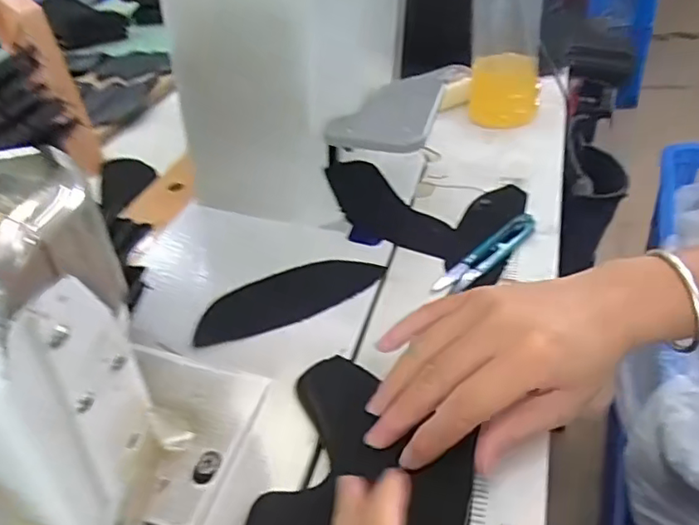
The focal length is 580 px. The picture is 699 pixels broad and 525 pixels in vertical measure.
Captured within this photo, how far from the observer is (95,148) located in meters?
0.619

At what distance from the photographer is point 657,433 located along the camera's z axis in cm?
49.6

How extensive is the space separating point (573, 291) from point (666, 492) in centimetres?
29.2

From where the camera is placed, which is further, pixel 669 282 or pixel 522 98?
pixel 522 98

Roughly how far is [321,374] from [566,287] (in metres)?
0.148

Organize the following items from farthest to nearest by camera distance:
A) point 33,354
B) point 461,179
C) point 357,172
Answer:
1. point 461,179
2. point 357,172
3. point 33,354

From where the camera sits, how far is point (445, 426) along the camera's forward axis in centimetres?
26.7

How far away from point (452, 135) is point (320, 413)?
13.98 inches

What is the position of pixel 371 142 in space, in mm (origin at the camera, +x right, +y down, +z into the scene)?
(15, -81, 390)

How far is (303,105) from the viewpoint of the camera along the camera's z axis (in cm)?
41.1

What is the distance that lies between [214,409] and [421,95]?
269mm

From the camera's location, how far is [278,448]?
30.8cm

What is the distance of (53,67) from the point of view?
56.1cm

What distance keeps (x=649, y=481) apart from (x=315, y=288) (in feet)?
1.102

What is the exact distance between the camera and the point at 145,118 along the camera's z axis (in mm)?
694

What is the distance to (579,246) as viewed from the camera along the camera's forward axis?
55.2 centimetres

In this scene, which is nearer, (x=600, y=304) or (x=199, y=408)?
(x=600, y=304)

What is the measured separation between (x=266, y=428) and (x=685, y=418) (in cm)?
38.1

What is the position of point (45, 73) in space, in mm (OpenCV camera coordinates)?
(-293, -182, 558)

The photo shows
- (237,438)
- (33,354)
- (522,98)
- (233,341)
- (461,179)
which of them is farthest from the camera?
(522,98)

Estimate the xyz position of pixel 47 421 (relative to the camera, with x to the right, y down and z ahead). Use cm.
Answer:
(-10.0, 5.3, 19.2)

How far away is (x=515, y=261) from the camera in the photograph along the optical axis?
420 millimetres

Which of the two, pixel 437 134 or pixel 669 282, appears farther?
pixel 437 134
